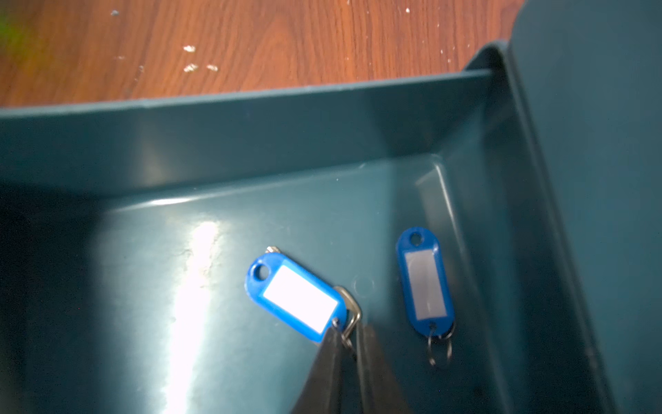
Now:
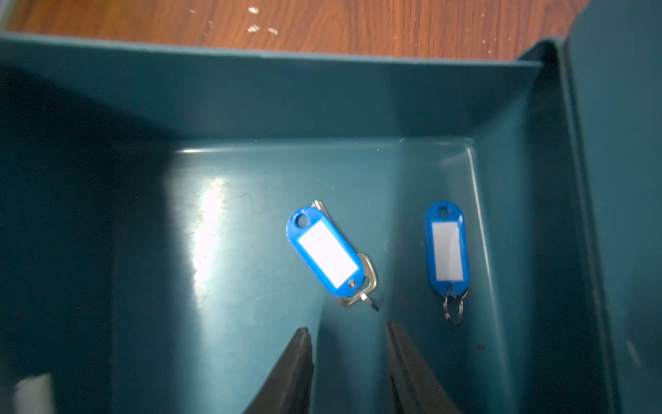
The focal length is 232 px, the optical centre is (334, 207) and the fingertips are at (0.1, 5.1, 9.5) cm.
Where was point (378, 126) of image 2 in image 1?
[337, 154]
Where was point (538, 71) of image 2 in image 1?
[489, 78]
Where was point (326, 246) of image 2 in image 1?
[296, 291]
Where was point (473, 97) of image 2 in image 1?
[432, 113]
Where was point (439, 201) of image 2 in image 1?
[410, 228]
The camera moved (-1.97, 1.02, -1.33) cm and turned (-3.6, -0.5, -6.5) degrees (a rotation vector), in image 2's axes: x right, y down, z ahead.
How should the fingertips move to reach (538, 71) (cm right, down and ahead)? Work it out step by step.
Match in image 1: (489, 78)
Lens distortion: small, but non-square pixels can throw off triangulation
Depth by eye ≈ 9.1 cm
Right of the camera ≈ 8.0 cm
Down from the camera ≈ -5.0 cm
From the fingertips = (right, down, depth) - fingertips = (8.0, -5.0, 9.1) - (0.1, 5.1, 9.5) = (7.9, -10.1, -0.4) cm
Is that point where the fingertips would close? no
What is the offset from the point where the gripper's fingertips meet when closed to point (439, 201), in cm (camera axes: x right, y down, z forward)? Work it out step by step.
Match in image 1: (410, 228)
Lens distortion: small
Without the rotation = (410, 228) rotated by (3.6, 0.5, 6.5) degrees = (410, 222)
Shift in x = 410 - 439 = -29 px
Pixels from centre = 410 - 334 = 76 px
Depth = (focal length * move right - pixels from centre * move ahead) / shift = (232 * (-1.97) - 76 * (-1.33)) / (-29) = (-457.04 - (-101.08)) / (-29) = -355.96 / (-29) = 12.3 cm
Right of the camera = (x - centre x) * depth / focal length = (439 - 334) * 12.3 / 232 = 5.6 cm
Down from the camera = (y - centre y) * depth / focal length = (201 - 207) * 12.3 / 232 = -0.3 cm
From the fingertips = (right, down, depth) - fingertips = (5.6, -0.3, 12.3) - (0.1, 5.1, 9.5) = (5.5, -5.4, 2.8) cm
Is that point where the fingertips would close? no
